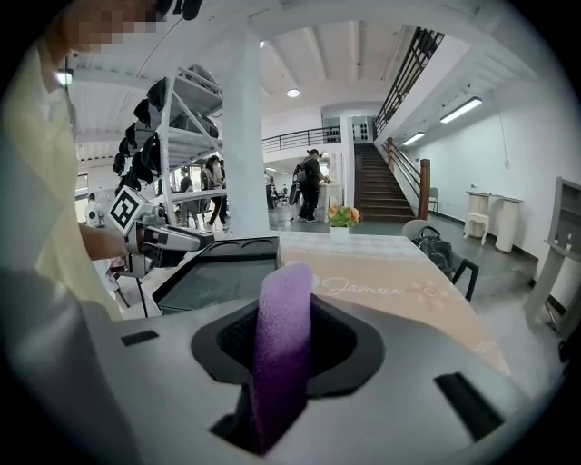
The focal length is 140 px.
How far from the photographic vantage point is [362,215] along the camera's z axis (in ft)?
8.392

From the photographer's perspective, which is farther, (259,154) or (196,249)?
(259,154)

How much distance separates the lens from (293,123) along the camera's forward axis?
502.4 centimetres

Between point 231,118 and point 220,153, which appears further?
point 220,153

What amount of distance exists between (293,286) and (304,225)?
105.48 inches

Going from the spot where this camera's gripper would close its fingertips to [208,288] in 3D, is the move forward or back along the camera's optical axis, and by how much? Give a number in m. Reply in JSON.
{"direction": "forward", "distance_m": 0.099}

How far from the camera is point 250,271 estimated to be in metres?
0.257

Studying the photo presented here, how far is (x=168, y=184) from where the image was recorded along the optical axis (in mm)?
592

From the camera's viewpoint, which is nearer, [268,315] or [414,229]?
[268,315]

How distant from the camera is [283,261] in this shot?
41.7cm

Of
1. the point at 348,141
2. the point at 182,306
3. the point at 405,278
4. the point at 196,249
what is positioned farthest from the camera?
the point at 348,141

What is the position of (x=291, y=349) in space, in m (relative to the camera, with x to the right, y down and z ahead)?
(0.000, 0.081, 0.074)

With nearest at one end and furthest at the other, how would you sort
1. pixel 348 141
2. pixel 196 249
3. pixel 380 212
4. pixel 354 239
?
pixel 196 249 → pixel 354 239 → pixel 348 141 → pixel 380 212

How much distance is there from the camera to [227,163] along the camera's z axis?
917mm

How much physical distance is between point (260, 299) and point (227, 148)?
112.0 cm

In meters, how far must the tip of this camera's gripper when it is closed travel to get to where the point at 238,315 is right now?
0.045

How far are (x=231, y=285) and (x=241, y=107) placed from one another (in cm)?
113.5

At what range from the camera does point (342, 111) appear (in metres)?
4.387

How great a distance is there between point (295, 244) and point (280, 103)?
6.722 metres

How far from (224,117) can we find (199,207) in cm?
231.5

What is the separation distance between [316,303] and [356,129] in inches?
262.41

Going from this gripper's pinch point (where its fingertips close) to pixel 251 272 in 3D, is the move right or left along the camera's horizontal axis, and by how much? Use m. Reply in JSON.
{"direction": "left", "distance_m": 0.070}

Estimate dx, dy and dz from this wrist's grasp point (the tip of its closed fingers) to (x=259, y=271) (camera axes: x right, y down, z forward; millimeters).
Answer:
(-55, 31, 150)

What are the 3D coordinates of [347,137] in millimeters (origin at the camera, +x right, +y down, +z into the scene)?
(1044, -1687, 2182)

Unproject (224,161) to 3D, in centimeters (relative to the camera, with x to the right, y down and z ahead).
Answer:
(-50.2, -50.6, 91.9)

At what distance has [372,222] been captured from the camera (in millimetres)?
2497

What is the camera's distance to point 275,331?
0.251 feet
